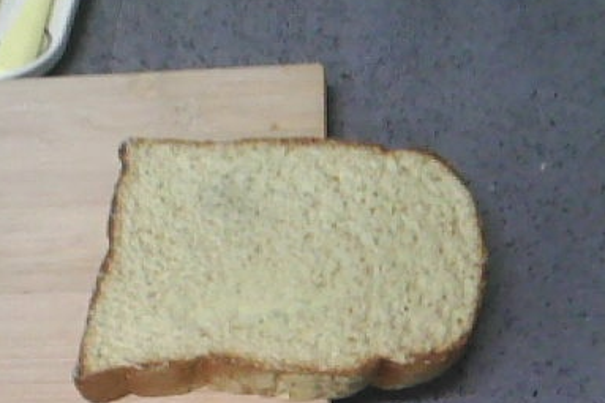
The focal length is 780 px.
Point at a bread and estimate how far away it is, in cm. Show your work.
Location: (300, 269)
Edges: (100, 271), (484, 271)
Size in the image = 484 - 100 = 384 px
True size ≈ 13.9 cm
Distance from the camera = focal length · true size / size in the image = 780 · 13.9 / 384 = 28.2 cm
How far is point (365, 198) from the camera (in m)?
0.294
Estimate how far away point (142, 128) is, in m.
0.352
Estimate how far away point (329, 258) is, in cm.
28.0
